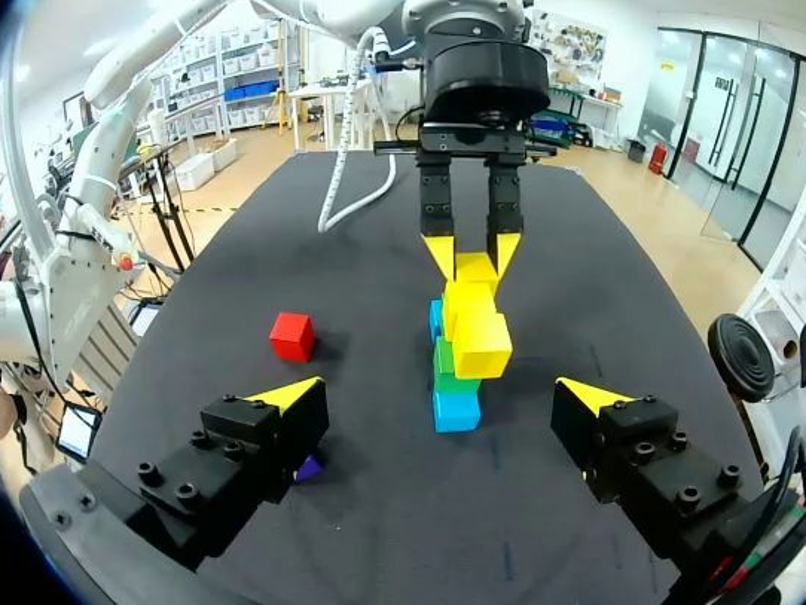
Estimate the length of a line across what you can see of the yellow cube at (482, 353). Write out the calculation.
Real size ≈ 4.1 cm
Opposite edges: (480, 313), (484, 378)
Size in the image = √((484 - 480)² + (378 - 313)²) = 65 px
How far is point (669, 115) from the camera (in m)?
3.313
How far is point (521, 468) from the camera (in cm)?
19.6
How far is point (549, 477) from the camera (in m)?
0.190
